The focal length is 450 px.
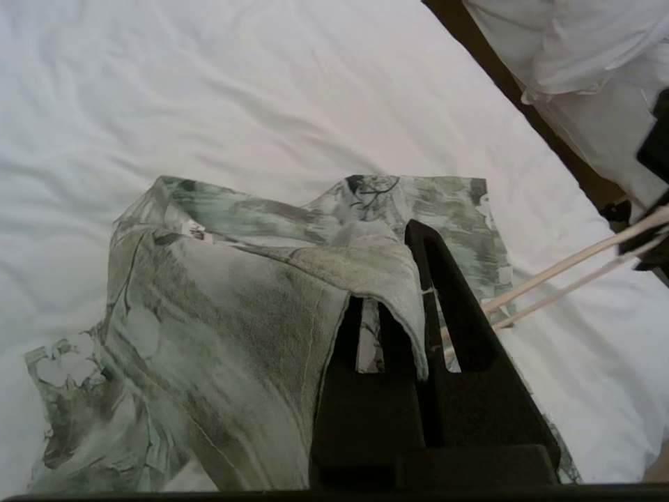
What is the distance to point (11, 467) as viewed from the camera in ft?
1.000

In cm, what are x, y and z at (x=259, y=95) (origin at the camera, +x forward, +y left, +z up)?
(46.2, 7.5, 15.6)

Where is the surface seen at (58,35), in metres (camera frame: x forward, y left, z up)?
(0.433, 0.256, 0.200)

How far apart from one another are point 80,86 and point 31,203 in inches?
4.74

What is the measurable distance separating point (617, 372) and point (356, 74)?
430mm

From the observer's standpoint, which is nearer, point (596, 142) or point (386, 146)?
point (386, 146)

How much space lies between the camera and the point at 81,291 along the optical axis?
35.4 cm

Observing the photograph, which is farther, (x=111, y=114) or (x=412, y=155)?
(x=412, y=155)

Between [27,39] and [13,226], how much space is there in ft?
0.611

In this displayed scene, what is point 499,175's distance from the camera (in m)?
0.511

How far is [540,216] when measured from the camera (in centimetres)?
50.4

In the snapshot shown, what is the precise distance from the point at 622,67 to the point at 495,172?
55.8 centimetres

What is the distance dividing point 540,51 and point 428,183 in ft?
2.135

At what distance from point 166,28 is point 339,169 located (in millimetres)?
227

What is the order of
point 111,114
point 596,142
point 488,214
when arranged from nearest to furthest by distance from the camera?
point 111,114
point 488,214
point 596,142

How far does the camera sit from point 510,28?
0.972 meters

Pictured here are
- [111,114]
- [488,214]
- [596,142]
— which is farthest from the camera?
[596,142]

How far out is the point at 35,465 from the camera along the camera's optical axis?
307mm

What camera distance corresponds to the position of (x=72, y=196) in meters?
0.379

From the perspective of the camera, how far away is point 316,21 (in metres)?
0.523

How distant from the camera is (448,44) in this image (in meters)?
0.578

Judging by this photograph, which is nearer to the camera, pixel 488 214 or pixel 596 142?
pixel 488 214

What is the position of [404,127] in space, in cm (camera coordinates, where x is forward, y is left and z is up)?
(49.9, -7.8, 13.6)
